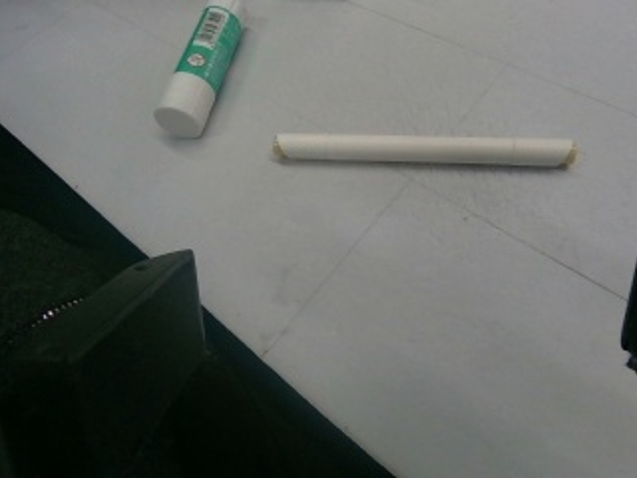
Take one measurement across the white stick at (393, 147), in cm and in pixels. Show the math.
Real size ≈ 14.5 cm
Endpoints: (275, 144), (576, 153)
Size in the image = √((576 - 275)² + (153 - 144)²) = 301 px
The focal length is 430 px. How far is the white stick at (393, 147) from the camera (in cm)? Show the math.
Depth = focal length · real size / size in the image = 430 · 14.5 / 301 = 20.7 cm
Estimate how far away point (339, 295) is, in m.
0.192
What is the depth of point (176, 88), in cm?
23.1
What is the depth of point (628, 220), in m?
0.189
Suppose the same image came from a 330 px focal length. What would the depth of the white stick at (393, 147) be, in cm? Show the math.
Depth = focal length · real size / size in the image = 330 · 14.5 / 301 = 15.9 cm
